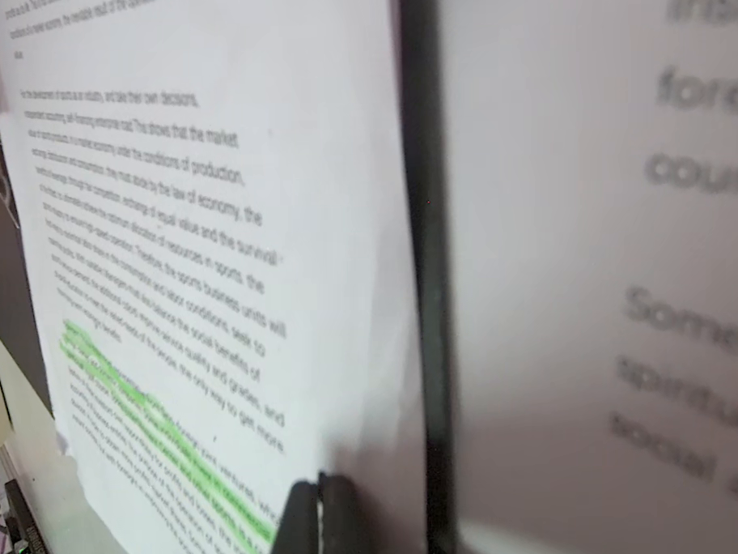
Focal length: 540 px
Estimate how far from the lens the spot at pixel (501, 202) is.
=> 6.2 centimetres, roughly.
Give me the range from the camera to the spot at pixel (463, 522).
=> Roughly 8.3 centimetres.
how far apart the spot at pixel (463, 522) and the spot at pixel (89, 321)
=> Just about 14.9 centimetres.
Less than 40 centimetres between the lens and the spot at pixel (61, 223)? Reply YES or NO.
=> YES
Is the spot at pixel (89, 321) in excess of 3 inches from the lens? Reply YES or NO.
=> YES
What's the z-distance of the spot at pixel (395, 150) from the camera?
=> Close to 7.0 centimetres.
